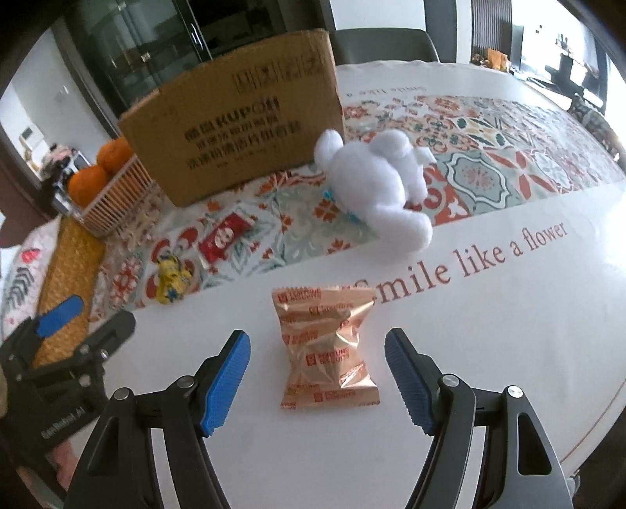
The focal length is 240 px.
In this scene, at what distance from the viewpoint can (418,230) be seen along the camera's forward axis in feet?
0.53

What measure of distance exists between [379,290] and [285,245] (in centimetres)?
9.3

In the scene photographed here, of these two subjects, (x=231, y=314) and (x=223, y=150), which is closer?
(x=231, y=314)

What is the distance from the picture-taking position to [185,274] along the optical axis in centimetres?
21.3

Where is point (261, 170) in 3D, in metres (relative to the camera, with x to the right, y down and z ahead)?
(-0.064, -0.117, 0.261)

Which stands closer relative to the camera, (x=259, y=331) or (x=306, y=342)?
(x=306, y=342)

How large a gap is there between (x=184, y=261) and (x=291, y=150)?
170 mm

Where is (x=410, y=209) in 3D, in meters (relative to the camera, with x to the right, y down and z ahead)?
(0.089, -0.057, 0.212)

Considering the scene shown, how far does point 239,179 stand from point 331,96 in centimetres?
14.2

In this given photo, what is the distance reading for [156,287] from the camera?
0.23 m

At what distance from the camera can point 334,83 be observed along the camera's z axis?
18.2 cm

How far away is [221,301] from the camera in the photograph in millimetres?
204

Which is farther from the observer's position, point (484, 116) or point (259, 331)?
point (484, 116)

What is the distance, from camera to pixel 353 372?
0.451 feet

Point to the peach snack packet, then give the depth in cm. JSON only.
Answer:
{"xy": [326, 348], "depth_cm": 13.8}

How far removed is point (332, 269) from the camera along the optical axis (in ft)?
0.65

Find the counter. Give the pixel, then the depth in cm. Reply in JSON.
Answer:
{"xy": [488, 333], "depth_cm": 14.8}

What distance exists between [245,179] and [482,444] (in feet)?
1.16

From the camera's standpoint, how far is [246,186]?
0.27m
